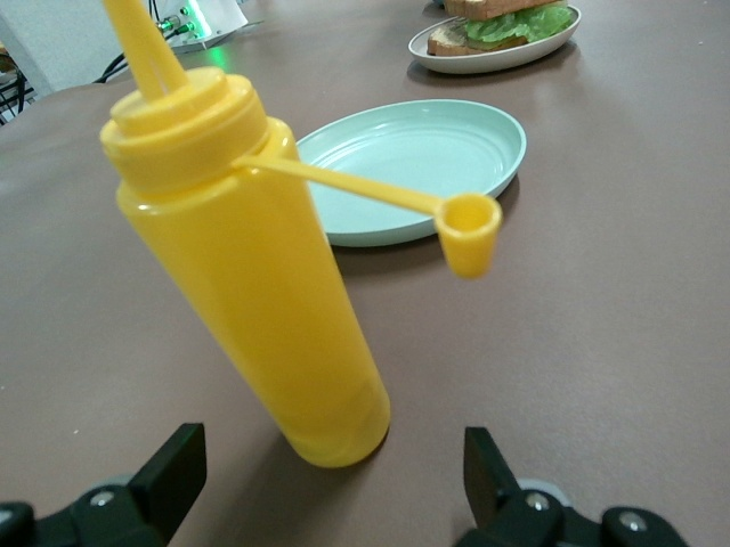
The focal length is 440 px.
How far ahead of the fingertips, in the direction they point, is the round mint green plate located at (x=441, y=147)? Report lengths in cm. About 21.9cm
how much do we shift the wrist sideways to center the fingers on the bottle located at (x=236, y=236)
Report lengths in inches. Left 0.8in
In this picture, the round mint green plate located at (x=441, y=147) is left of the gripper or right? Right
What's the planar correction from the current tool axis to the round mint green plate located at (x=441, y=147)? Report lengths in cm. Right 7.4cm, up 14.1cm
